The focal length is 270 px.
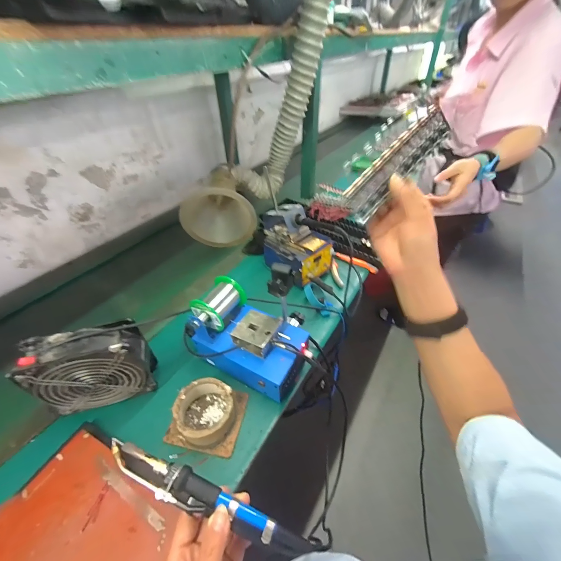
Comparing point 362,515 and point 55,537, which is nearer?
point 55,537

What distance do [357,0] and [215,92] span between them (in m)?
1.583

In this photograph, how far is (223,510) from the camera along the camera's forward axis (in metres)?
0.251

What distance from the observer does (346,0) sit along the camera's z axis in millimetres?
1689

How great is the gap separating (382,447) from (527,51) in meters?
1.051

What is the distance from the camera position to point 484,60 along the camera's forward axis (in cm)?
73.9

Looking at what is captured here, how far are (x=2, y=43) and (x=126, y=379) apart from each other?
1.448 ft

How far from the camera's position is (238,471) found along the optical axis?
15.54 inches

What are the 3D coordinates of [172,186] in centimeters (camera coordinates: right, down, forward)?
(-40.3, -34.8, 98.9)

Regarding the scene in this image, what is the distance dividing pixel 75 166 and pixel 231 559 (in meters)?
0.899

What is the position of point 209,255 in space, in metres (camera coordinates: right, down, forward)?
(-0.199, -0.071, 0.744)

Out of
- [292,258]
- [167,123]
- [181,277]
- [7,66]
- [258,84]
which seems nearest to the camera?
[7,66]

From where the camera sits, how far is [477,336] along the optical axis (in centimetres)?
224.8

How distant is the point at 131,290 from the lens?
69.3 centimetres

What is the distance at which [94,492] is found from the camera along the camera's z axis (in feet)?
1.132

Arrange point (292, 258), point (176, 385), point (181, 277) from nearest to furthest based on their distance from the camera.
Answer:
point (176, 385) → point (292, 258) → point (181, 277)

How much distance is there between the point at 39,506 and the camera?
337 mm

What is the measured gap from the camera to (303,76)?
68.7 centimetres

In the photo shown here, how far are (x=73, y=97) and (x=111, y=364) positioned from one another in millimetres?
708

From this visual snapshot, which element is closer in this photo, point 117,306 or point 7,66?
point 7,66

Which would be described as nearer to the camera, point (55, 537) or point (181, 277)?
point (55, 537)

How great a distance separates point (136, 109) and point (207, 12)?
0.512 m

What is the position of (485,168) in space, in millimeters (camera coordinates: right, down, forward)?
(435, -239, 570)
